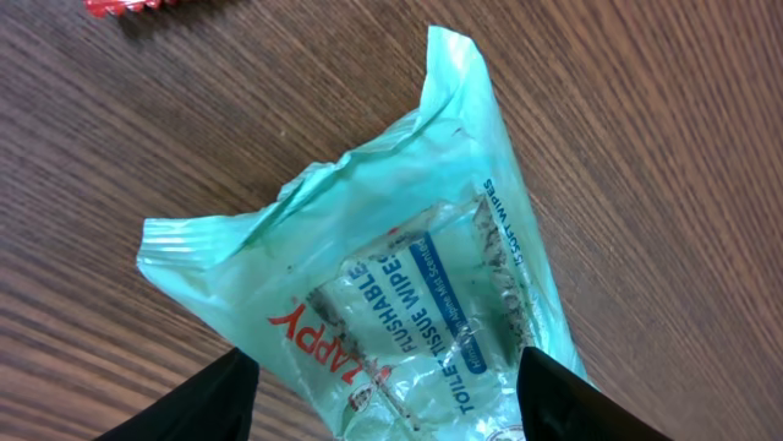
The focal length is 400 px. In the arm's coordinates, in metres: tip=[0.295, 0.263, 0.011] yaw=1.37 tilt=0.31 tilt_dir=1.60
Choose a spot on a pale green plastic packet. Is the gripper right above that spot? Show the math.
Pale green plastic packet: at (376, 283)
Spot straight below the gripper: (386, 365)
Offset right in the picture ≈ -0.003 m
Offset up in the picture ≈ 0.023 m
Picture right, in the arm's axes = (cos(yaw), sin(yaw)) = (cos(1.37), sin(1.37)) = (0.199, 0.980)
Picture up, in the arm's axes = (-sin(yaw), cos(yaw)) = (-0.980, 0.199)
Move = offset right × picture right + offset up × picture up = -0.003 × (0.199, 0.980) + 0.023 × (-0.980, 0.199) = (-0.023, 0.002) m
New position = tip + move = (0.295, 0.263) + (-0.023, 0.002) = (0.272, 0.265) m
Length of the move = √((-0.023)² + 0.002²) = 0.023 m
Lined up (within 0.02 m)? 0.023 ≥ 0.02, so no
